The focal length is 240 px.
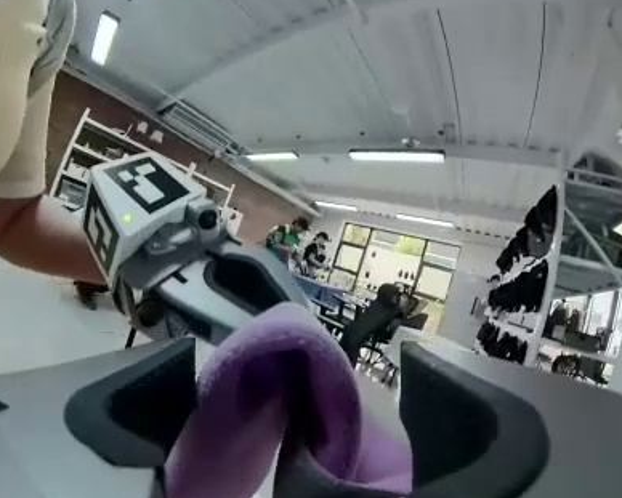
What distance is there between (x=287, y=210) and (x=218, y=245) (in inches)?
218.59

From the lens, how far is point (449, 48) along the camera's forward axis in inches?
54.82

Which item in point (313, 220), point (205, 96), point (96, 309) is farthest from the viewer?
point (313, 220)

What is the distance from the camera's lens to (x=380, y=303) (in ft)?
6.856

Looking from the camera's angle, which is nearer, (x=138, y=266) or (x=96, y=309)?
(x=138, y=266)

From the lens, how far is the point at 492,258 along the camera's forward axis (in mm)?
4741

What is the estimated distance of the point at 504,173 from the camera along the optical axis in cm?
276.6

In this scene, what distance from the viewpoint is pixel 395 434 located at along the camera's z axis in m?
1.561

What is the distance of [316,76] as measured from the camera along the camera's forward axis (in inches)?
85.96

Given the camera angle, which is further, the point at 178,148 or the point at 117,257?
the point at 178,148

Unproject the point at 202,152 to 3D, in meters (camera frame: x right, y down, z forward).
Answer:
(-2.068, -1.831, 4.163)

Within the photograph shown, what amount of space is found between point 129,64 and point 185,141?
5.407 feet

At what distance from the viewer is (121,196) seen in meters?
0.135

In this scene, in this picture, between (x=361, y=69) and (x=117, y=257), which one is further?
(x=361, y=69)

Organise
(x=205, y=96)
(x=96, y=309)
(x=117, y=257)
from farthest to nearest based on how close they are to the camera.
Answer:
(x=205, y=96) > (x=96, y=309) > (x=117, y=257)

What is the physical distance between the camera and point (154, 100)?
315.2 centimetres

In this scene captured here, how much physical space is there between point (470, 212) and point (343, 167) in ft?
8.158

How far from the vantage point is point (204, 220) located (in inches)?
7.07

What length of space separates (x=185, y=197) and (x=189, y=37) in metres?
3.107

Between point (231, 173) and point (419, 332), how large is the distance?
14.222ft

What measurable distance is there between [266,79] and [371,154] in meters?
1.529

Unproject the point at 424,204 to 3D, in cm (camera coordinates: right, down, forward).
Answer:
(219.8, -83.9, 446.7)

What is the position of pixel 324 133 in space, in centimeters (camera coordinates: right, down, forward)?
(21.6, -167.7, 330.9)
